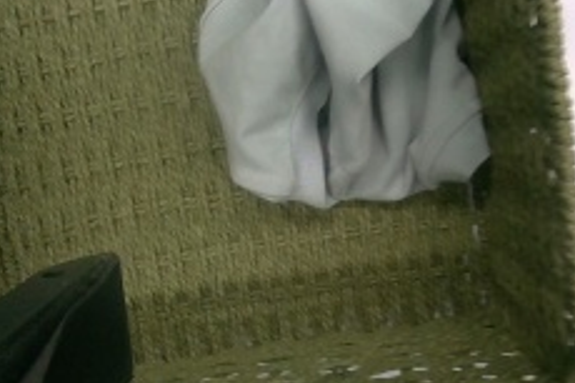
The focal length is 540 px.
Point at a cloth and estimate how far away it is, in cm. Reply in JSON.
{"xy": [348, 83], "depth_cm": 21.3}
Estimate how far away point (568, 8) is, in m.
0.275
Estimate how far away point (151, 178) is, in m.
0.280
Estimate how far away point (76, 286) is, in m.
0.078
